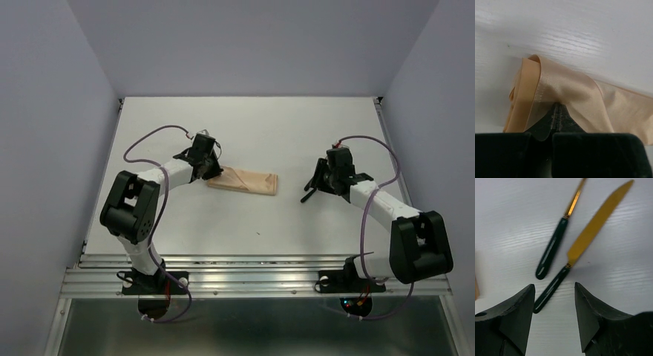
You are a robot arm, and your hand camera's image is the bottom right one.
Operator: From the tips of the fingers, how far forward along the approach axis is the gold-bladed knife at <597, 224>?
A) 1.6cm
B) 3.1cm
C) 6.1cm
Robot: C
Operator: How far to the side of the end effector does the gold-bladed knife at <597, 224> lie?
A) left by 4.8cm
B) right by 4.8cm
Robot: B
